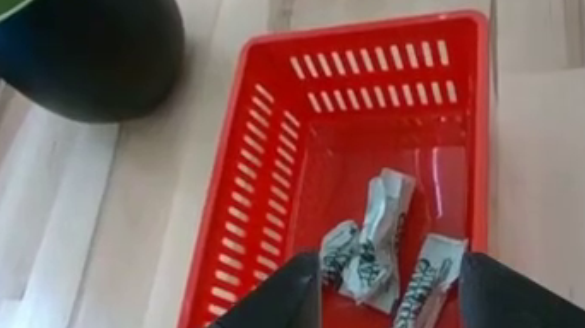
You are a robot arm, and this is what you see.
From the fingertips, the distance to the cup comes to 22.8 centimeters.
The forward distance from the fingertips along the gripper's axis to the red basket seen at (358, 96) is 17.6 centimeters.
